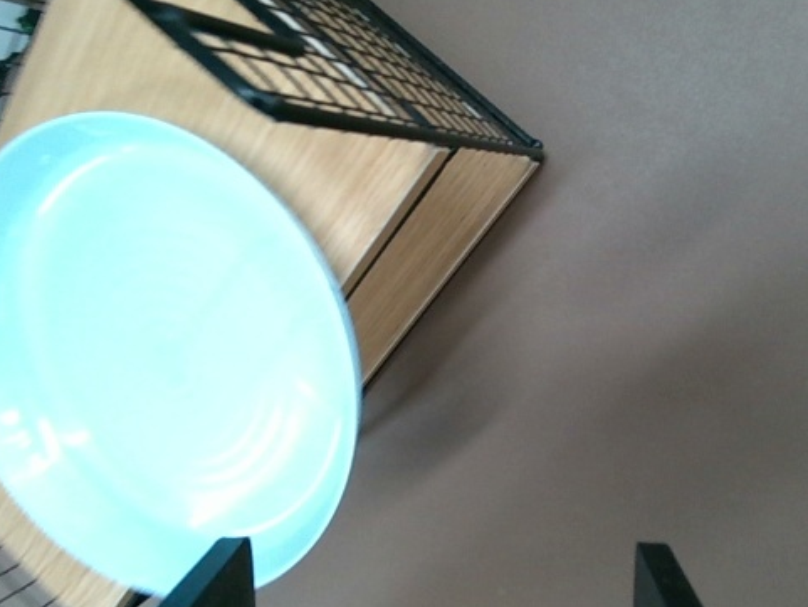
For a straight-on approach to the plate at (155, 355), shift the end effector 12.1 centimeters to the left and 3.5 centimeters up.
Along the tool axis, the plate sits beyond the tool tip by 9.7 centimeters.
